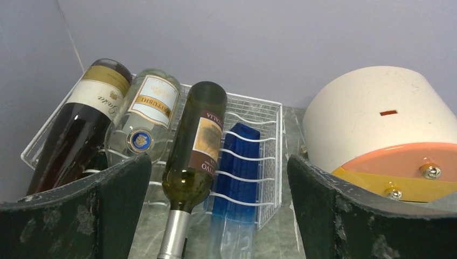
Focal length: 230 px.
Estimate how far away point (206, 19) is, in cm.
48.5
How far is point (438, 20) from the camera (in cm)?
45.8
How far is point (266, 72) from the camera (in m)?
0.58
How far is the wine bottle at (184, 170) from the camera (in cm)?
32.4
